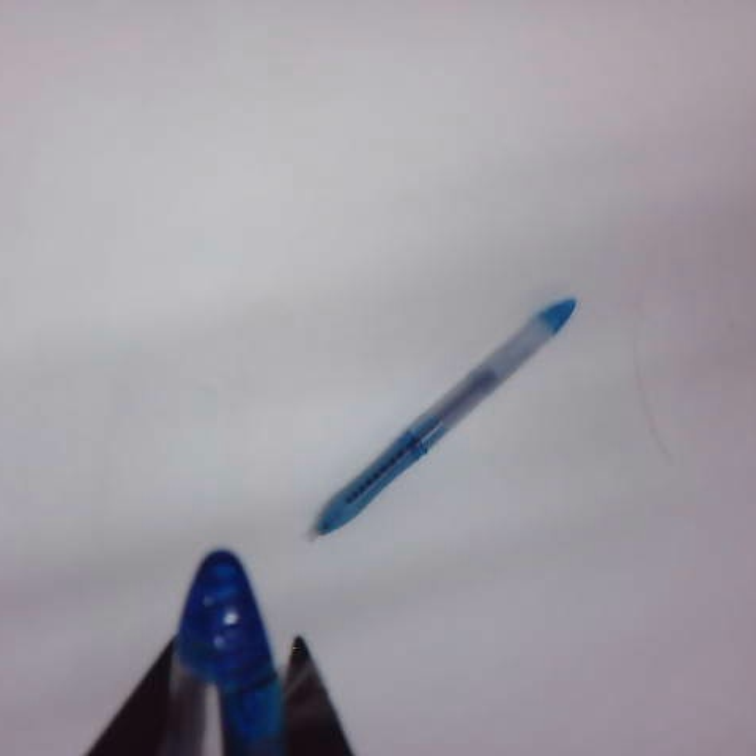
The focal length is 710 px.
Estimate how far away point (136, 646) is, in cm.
24.7
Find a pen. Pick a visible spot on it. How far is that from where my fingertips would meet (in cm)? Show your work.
Where the fingertips would meet: at (236, 666), depth ≈ 9.5 cm
Pen: at (542, 326), depth ≈ 28.2 cm
Forward = object depth - fingertip depth = 28.2 - 9.5 = 18.7 cm
Right of the fingertips ≈ 10.2 cm
Down from the fingertips ≈ -5.9 cm
Total distance = sqrt(forward^2 + right^2 + down^2) = sqrt(18.7^2 + 10.2^2 + (-5.9)^2) = 22.1 cm
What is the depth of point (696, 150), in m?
0.302
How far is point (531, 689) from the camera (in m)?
0.269
